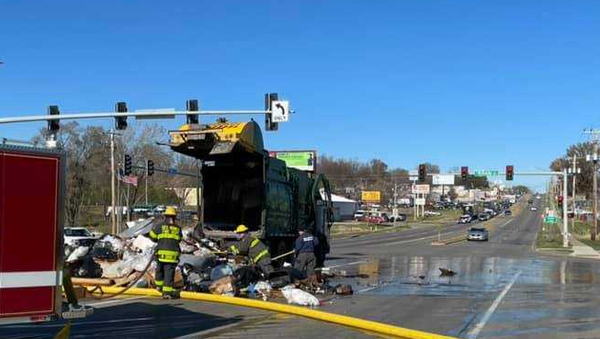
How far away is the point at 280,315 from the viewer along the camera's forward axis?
12.8m

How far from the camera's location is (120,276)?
17408 millimetres

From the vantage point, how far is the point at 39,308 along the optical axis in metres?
7.96

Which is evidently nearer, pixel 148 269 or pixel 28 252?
pixel 28 252

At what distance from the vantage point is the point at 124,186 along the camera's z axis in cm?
7708

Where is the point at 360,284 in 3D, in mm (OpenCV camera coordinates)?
(1672, 3172, 20533)

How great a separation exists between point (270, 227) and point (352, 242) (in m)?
39.0

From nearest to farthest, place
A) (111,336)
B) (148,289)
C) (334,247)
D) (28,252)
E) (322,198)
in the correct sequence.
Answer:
(28,252)
(111,336)
(148,289)
(322,198)
(334,247)

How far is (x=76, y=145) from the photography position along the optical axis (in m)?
67.4

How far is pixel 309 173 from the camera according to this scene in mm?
25555

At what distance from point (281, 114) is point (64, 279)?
18.8m

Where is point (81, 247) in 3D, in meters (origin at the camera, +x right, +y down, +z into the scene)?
(-5.74, 2.05, 19.33)

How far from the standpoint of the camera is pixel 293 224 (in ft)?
73.3

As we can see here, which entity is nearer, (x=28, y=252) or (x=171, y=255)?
(x=28, y=252)

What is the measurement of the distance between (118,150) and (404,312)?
5658cm

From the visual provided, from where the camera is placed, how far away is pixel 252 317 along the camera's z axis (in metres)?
12.5

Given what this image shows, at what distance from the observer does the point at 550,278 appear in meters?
24.8

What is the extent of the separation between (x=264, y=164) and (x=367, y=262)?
13.5 m

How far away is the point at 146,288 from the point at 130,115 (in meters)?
13.0

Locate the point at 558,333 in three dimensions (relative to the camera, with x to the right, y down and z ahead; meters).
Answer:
(4.16, 2.65, 12.06)

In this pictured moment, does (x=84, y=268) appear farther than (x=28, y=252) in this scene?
Yes

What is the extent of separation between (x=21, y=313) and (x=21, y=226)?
3.02 feet

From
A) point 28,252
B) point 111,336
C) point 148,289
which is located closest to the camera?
point 28,252
